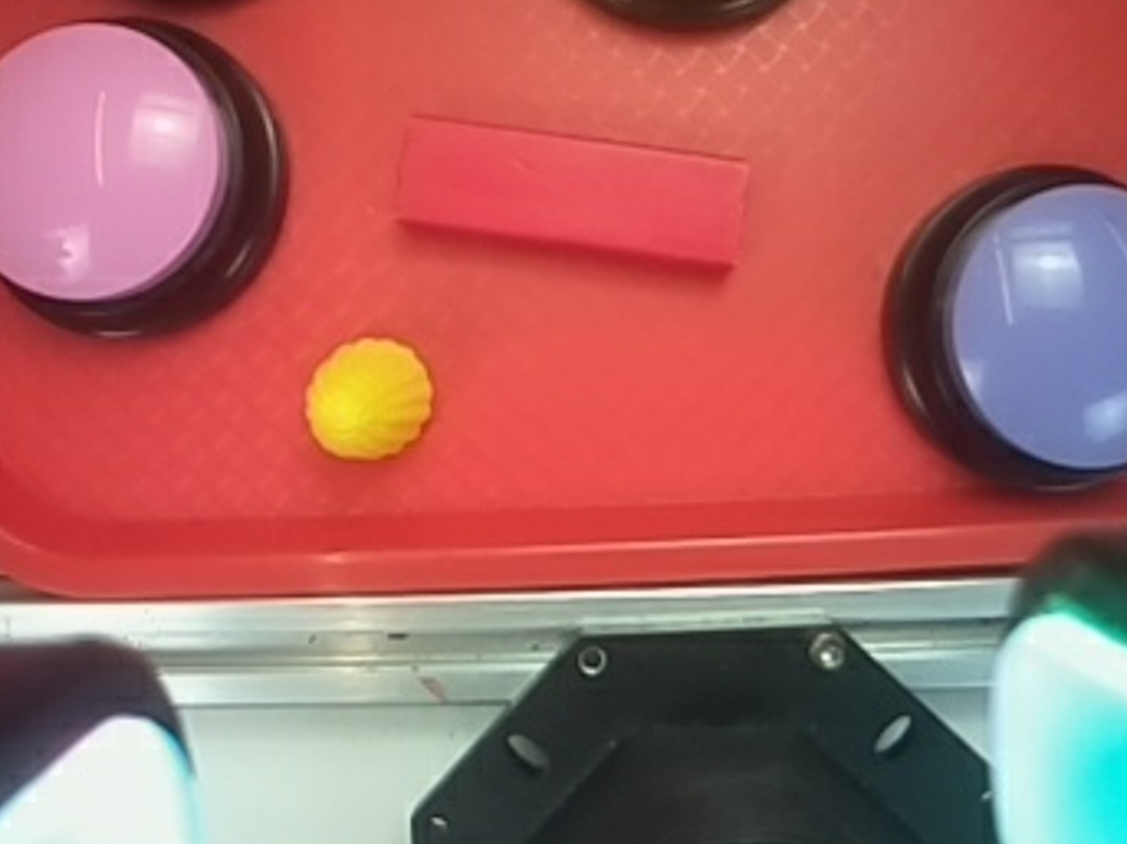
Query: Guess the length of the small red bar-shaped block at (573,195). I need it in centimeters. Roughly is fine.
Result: 9 centimeters
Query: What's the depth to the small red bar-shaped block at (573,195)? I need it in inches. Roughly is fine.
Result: 11 inches
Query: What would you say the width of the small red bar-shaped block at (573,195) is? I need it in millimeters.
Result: 28 millimeters
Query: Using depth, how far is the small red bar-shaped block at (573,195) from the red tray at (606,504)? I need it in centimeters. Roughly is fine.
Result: 8 centimeters
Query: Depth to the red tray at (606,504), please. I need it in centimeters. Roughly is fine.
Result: 29 centimeters
